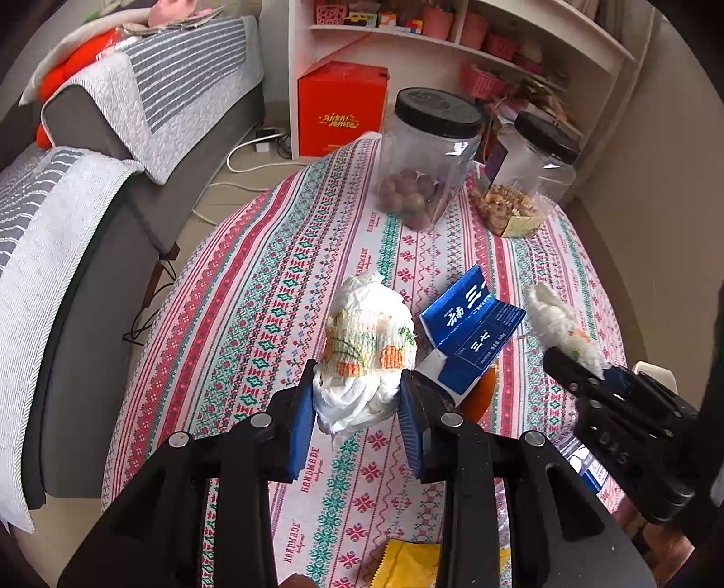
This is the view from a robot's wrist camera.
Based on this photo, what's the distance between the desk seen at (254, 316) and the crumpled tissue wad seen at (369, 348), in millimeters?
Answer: 196 millimeters.
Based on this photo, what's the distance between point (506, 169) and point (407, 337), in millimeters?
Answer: 312 millimeters.
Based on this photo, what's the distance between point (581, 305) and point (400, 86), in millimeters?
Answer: 1085 millimeters.
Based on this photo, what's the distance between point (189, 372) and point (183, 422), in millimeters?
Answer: 50 millimeters.
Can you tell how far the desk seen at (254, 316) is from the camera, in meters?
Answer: 0.265 meters.
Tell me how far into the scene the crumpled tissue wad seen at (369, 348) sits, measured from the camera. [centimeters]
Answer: 10.1 centimeters.
